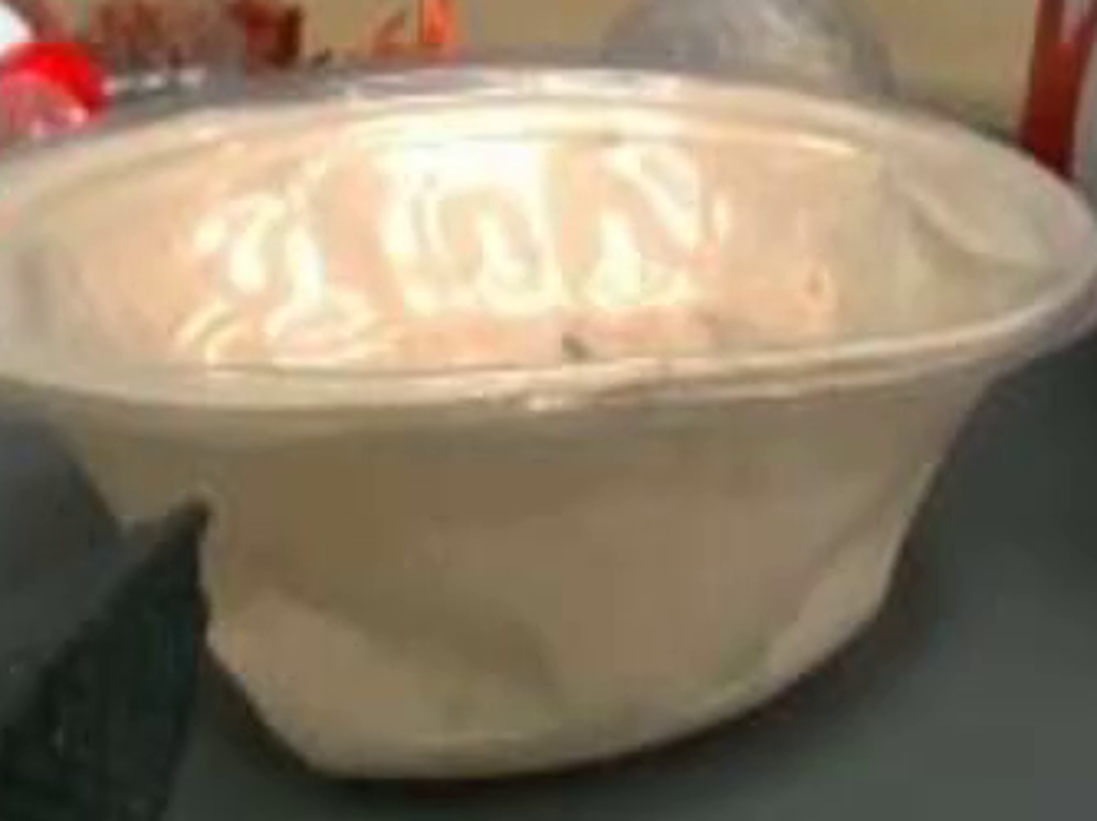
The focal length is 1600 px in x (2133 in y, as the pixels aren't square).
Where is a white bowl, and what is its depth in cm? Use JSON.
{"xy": [559, 385], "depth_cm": 22.5}
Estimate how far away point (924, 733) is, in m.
0.309
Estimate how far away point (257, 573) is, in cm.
24.7
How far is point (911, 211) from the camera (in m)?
0.341
